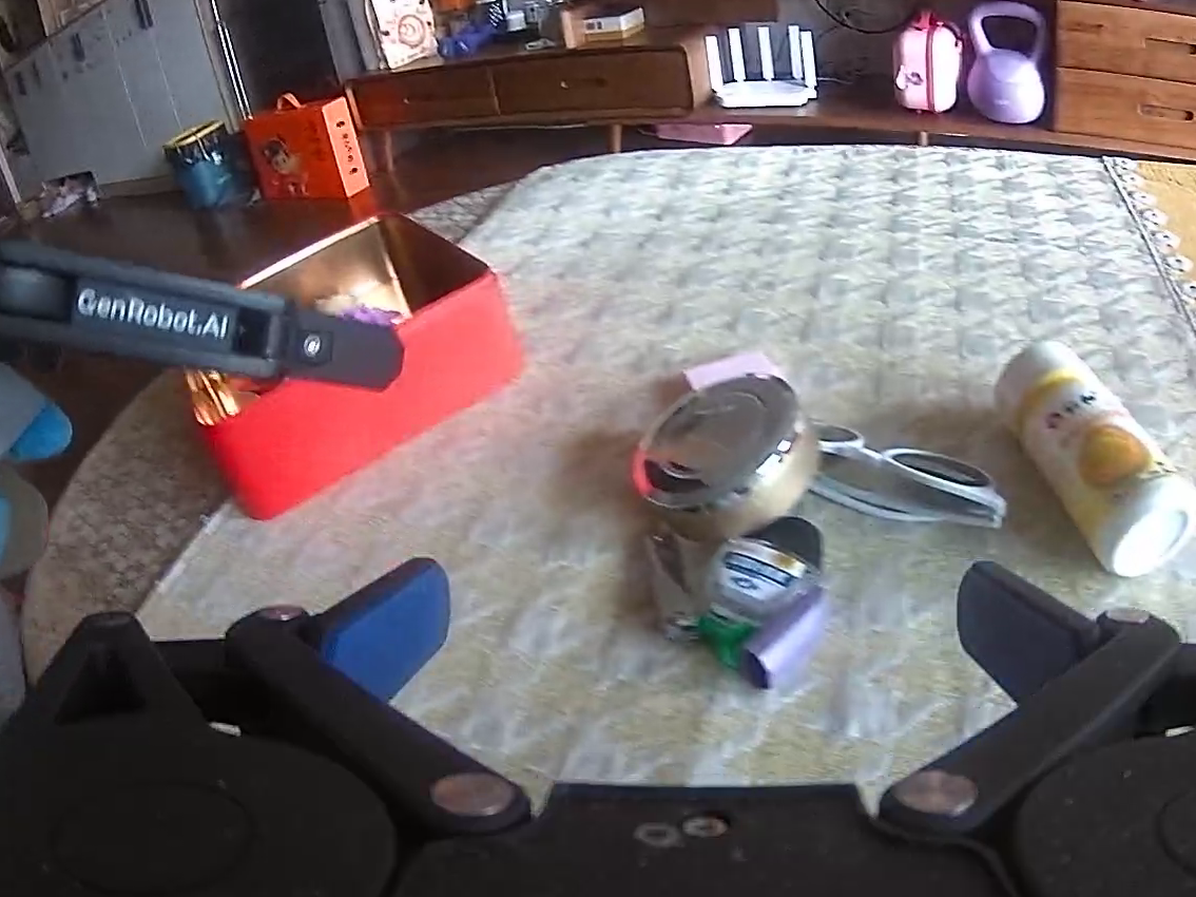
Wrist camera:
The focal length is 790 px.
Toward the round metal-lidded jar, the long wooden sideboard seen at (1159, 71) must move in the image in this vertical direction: down.
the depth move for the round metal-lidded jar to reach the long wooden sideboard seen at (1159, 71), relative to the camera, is farther
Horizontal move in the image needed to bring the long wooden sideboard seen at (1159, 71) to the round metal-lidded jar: left.
